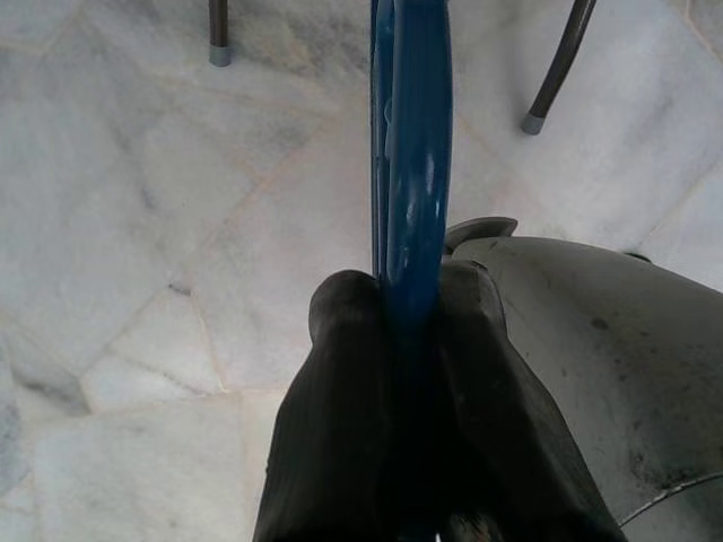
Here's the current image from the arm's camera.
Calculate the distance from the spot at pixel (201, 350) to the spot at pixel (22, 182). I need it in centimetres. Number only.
32.2
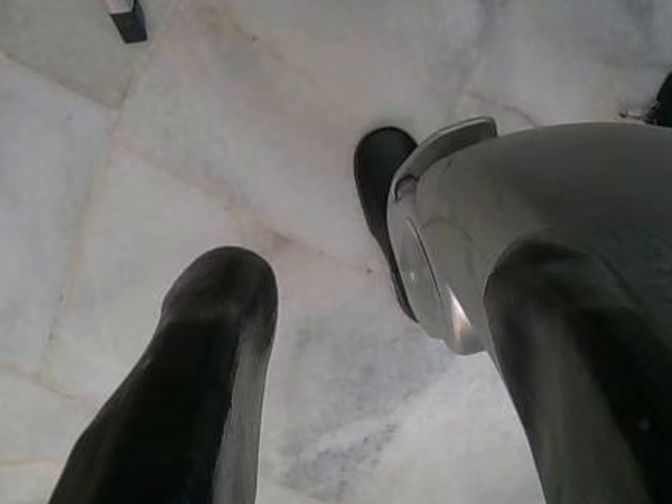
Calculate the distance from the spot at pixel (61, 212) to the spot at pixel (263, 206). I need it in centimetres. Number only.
19.1
